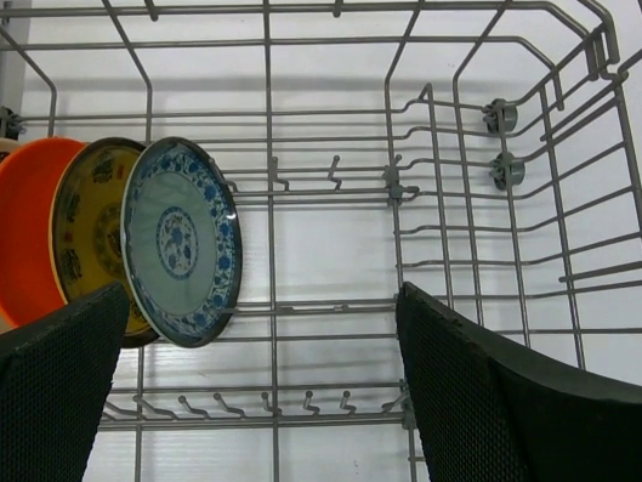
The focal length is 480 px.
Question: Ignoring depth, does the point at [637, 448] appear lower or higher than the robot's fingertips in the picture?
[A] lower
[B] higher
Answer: [A] lower

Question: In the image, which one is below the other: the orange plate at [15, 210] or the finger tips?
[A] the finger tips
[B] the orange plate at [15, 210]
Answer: [A] the finger tips

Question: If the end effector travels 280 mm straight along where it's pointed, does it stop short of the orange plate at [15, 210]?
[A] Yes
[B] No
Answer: [B] No

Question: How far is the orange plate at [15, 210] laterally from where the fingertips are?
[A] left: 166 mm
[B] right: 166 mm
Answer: [A] left: 166 mm

